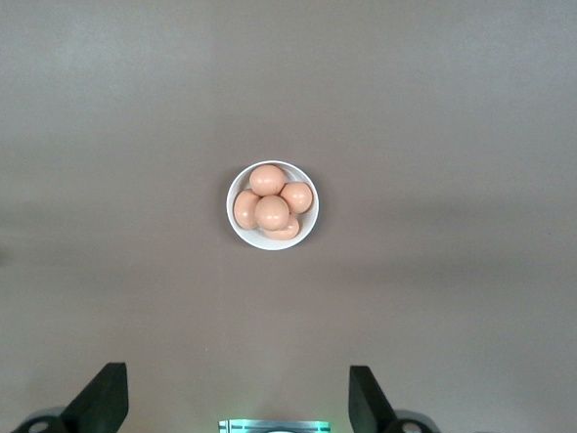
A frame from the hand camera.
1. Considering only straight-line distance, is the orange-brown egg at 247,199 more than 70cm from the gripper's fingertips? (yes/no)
No
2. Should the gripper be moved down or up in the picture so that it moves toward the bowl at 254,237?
up
